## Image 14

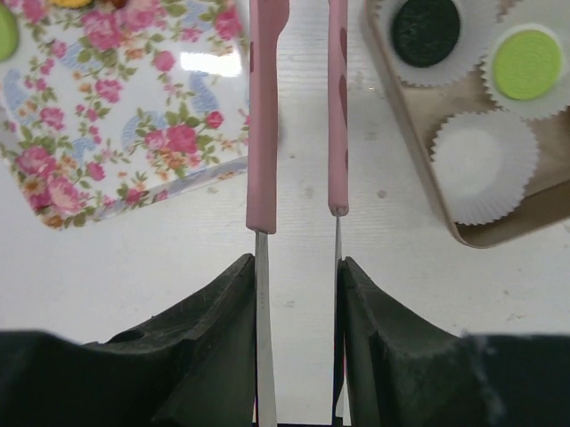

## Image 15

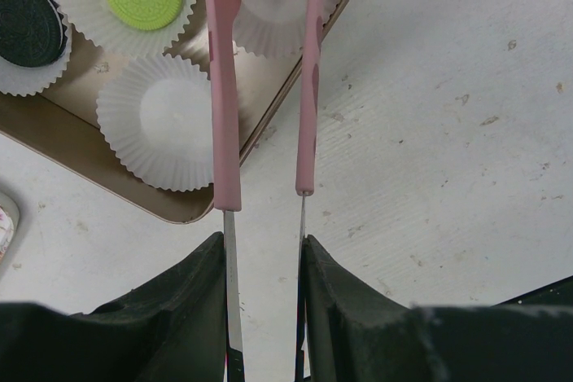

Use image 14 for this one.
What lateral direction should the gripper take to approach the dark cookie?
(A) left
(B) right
(B) right
